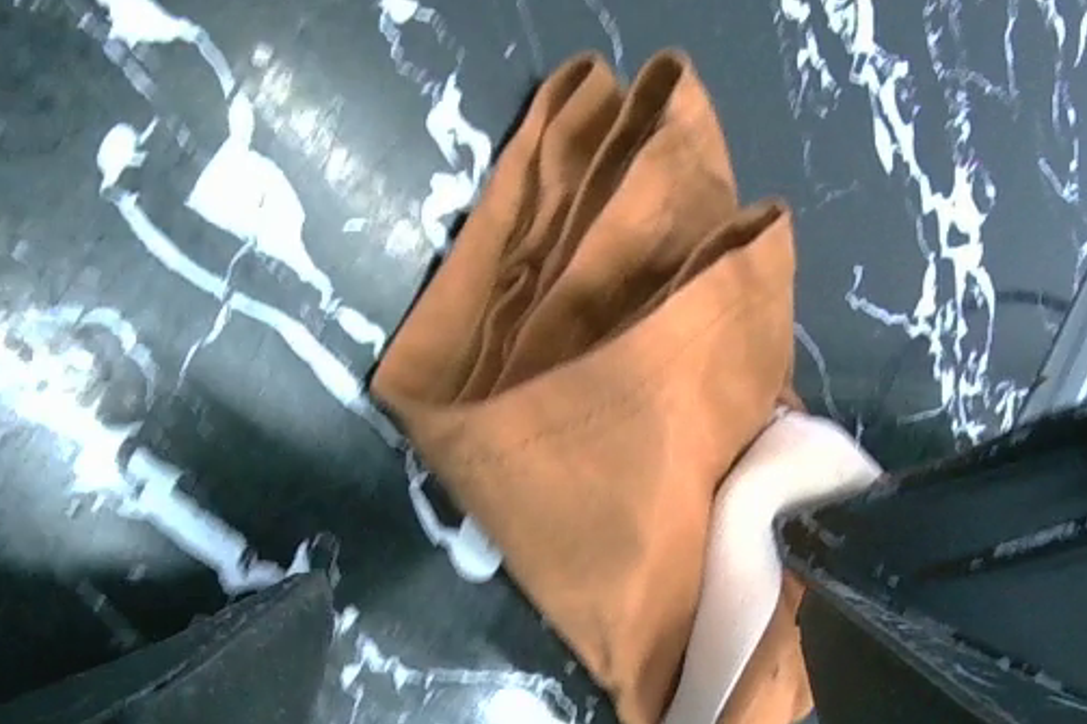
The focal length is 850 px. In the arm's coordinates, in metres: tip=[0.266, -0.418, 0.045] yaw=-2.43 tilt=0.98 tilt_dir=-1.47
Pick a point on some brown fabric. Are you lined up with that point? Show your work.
Brown fabric: pixel (584, 368)
Going straight down, the gripper lands at: (461, 568)
Offset right in the image: about 0.005 m
Offset up in the image: about 0.041 m
Image right, in the arm's axes = (cos(yaw), sin(yaw)) = (cos(-2.43), sin(-2.43)) = (-0.757, -0.653)
Image up, in the arm's axes = (-sin(yaw), cos(yaw)) = (0.653, -0.757)
Move = offset right * image right + offset up * image up = 0.005 * (-0.757, -0.653) + 0.041 * (0.653, -0.757) = (0.023, -0.034) m
Goal = tip + move = (0.266, -0.418) + (0.023, -0.034) = (0.289, -0.452) m
Length of the move = sqrt(0.023^2 + (-0.034)^2) = 0.041 m
Lined up (within 0.02 m)? 0.041 >= 0.02, so no
